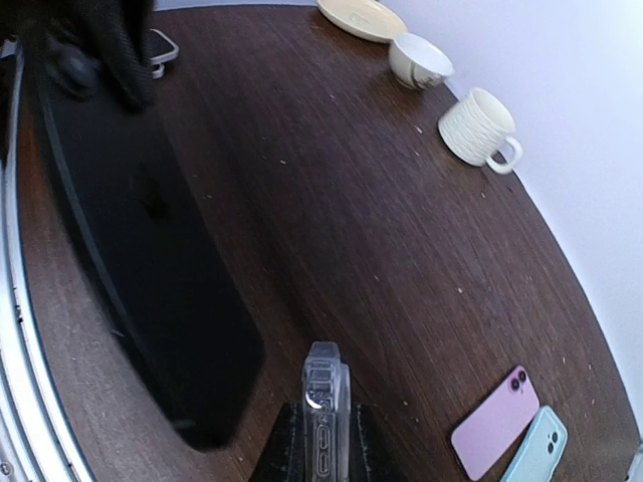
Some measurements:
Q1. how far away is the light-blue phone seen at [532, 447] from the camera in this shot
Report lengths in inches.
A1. 12.1 inches

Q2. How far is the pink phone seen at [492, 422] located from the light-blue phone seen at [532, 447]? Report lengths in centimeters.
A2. 8.7 centimeters

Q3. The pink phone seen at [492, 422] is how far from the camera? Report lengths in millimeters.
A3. 306 millimeters

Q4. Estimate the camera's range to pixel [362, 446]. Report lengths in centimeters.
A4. 6.8 centimeters

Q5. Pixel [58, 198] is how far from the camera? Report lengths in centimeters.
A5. 6.3 centimeters

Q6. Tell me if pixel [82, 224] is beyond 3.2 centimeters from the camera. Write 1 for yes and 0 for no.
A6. 1

